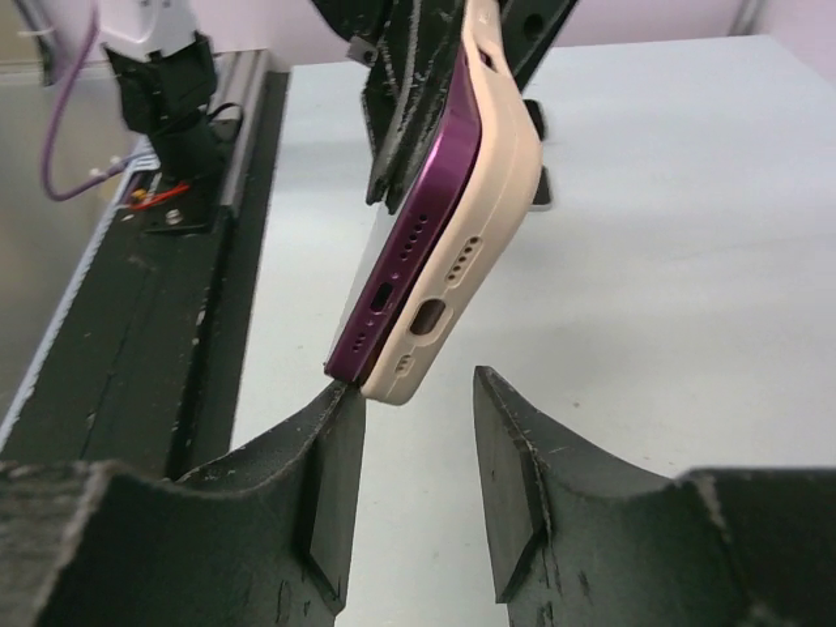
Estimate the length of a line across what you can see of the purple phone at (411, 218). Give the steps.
Real span: about 7.0 cm
Edges: (332, 376), (474, 97)
Span in the image = sqrt((474 - 332)^2 + (376 - 97)^2) = 313 px
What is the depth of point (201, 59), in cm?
47.5
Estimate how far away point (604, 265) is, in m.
0.458
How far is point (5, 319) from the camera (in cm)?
43.5
